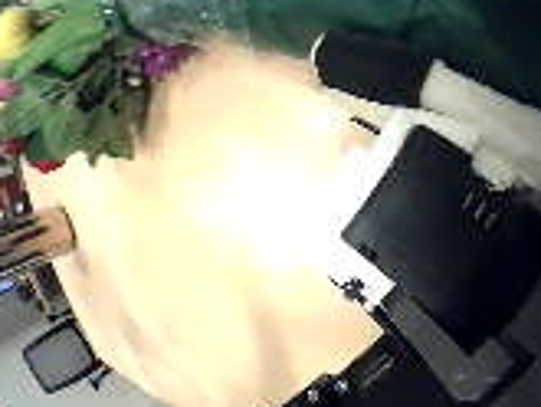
Input: Can you tell how far the spot at 37,359 is from the camera? Roughly is fine. Answer in a sentence.
Output: The spot at 37,359 sits about 1.12 meters away.
Input: Checking: how far is the spot at 37,359 from the spot at 93,257? Roughly is fine. Answer in a sentence.
Output: They're about 1.93 meters apart.
Input: From the camera, how far is the spot at 27,306? Roughly is fine. Tell me briefly.
Output: Somewhere near 1.55 meters.
Input: Estimate the camera's range to the spot at 83,405. Roughly is fine. Answer in a sentence.
Output: I'd say 1.27 meters.
Input: What is the distance between the camera and the spot at 283,86? Roughly is fine. Answer in a sentence.
Output: It's about 0.14 meters away.
